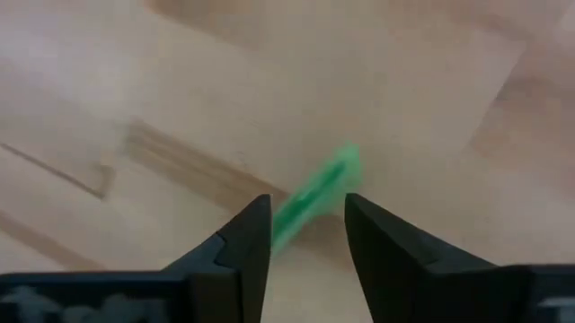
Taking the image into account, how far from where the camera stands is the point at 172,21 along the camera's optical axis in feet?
0.376

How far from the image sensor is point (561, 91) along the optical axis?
0.307 feet

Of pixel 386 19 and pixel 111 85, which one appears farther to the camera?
pixel 111 85

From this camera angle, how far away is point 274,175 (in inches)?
4.58

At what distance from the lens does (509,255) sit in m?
0.104

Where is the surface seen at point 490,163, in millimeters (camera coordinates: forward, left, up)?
(101, -71, -2)

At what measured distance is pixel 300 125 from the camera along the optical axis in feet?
0.366

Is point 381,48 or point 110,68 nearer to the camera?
point 381,48

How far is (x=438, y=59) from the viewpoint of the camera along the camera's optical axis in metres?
0.099

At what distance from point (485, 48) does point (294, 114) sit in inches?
2.66

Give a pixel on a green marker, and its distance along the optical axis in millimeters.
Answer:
[314,205], 114 millimeters

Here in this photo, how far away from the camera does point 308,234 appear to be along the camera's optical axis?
117 mm

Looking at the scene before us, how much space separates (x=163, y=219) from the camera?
0.129 meters

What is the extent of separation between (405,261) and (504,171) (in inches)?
2.48

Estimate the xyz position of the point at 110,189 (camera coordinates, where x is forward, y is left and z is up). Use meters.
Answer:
(0.132, 0.079, -0.014)

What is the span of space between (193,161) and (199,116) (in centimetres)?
1.9

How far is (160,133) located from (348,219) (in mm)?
84
